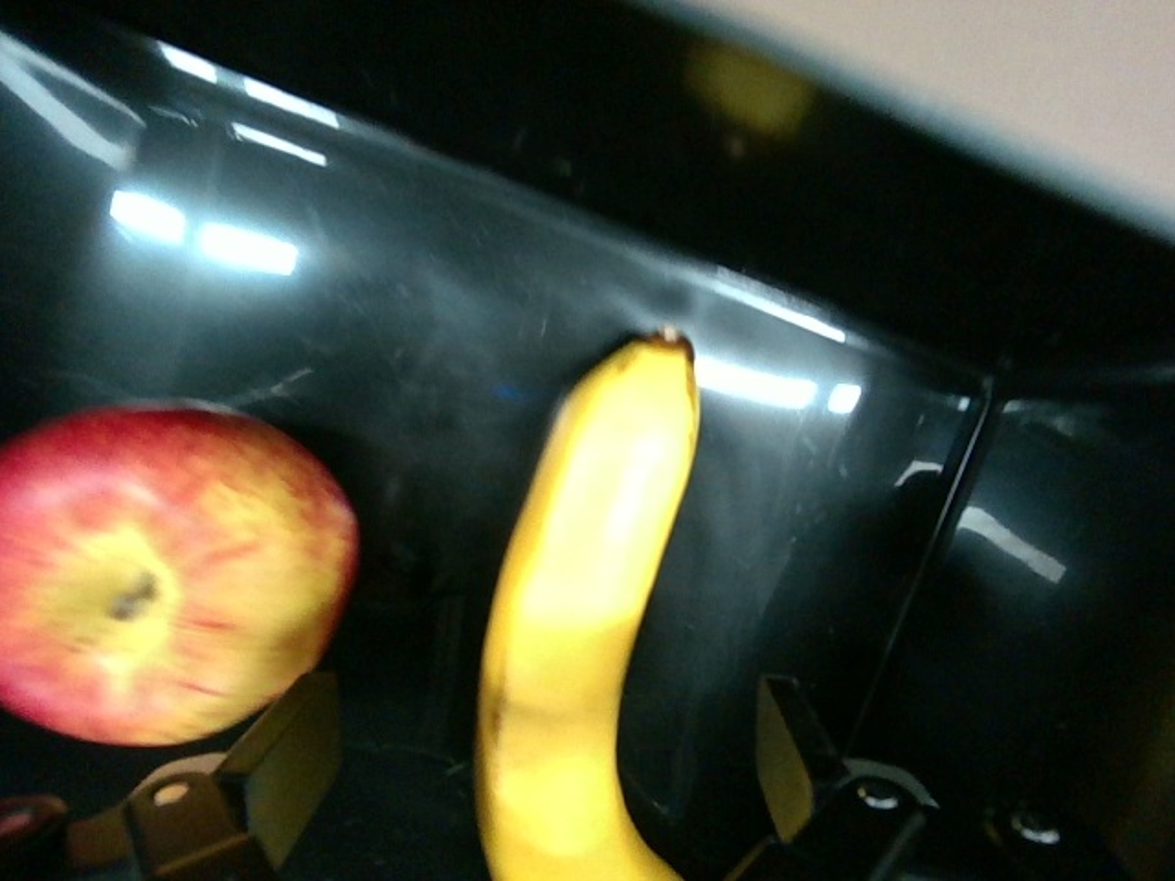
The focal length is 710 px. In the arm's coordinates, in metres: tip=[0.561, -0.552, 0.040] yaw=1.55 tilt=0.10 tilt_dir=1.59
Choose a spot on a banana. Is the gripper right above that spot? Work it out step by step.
Banana: pixel (588, 606)
Where the gripper would land: (548, 717)
Error right in the picture ≈ 0.010 m
Error up in the picture ≈ 0.026 m
Picture right, in the arm's axes = (cos(yaw), sin(yaw)) = (cos(1.55), sin(1.55)) = (0.021, 1.000)
Picture up, in the arm's axes = (-sin(yaw), cos(yaw)) = (-1.000, 0.021)
Move = error right × picture right + error up × picture up = 0.010 × (0.021, 1.000) + 0.026 × (-1.000, 0.021) = (-0.026, 0.011) m
Target = tip + move = (0.561, -0.552) + (-0.026, 0.011) = (0.535, -0.541) m
Length of the move = √((-0.026)² + 0.011²) = 0.028 m
Lined up (within 0.02 m)? 0.028 ≥ 0.02, so no
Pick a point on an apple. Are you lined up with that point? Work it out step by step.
Apple: pixel (156, 573)
Where the gripper would land: (548, 717)
Error right in the picture ≈ -0.074 m
Error up in the picture ≈ 0.042 m
Picture right, in the arm's axes = (cos(yaw), sin(yaw)) = (cos(1.55), sin(1.55)) = (0.021, 1.000)
Picture up, in the arm's axes = (-sin(yaw), cos(yaw)) = (-1.000, 0.021)
Move = error right × picture right + error up × picture up = -0.074 × (0.021, 1.000) + 0.042 × (-1.000, 0.021) = (-0.044, -0.073) m
Target = tip + move = (0.561, -0.552) + (-0.044, -0.073) = (0.517, -0.625) m
Length of the move = √((-0.044)² + (-0.073)²) = 0.085 m
Lined up (within 0.02 m)? 0.085 ≥ 0.02, so no
